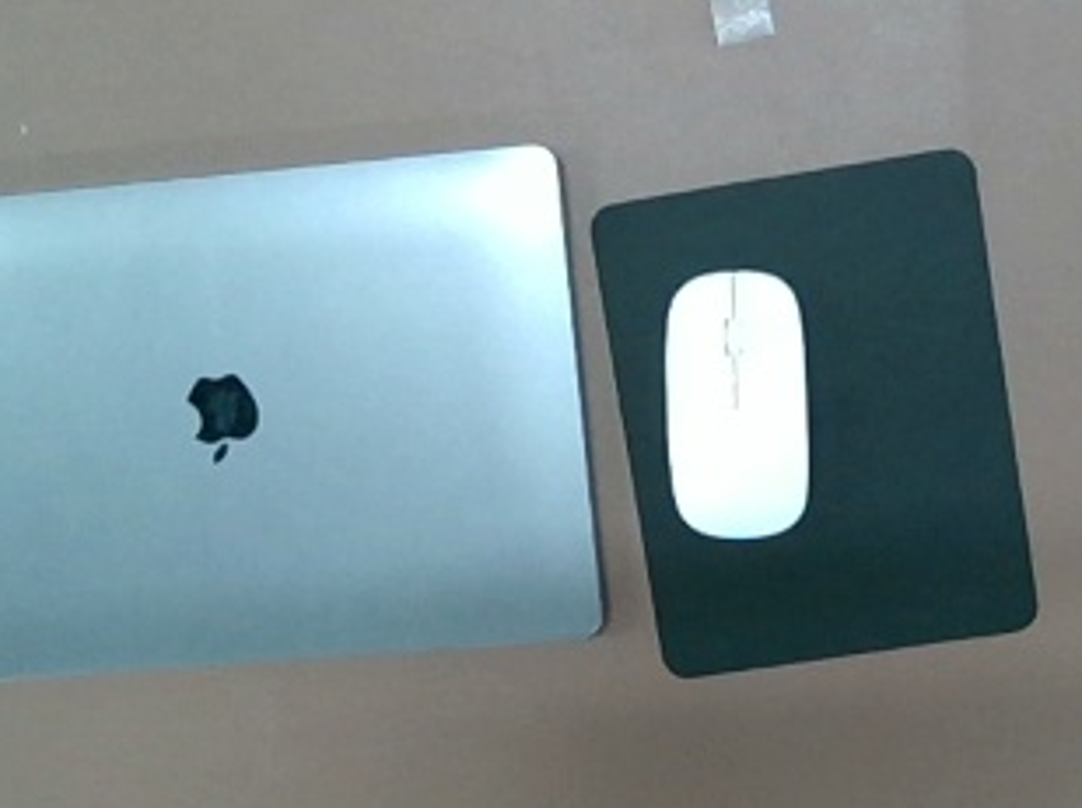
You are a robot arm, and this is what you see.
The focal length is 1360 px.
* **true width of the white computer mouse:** 2.3 in
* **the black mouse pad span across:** 6.3 in
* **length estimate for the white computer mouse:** 4.4 in
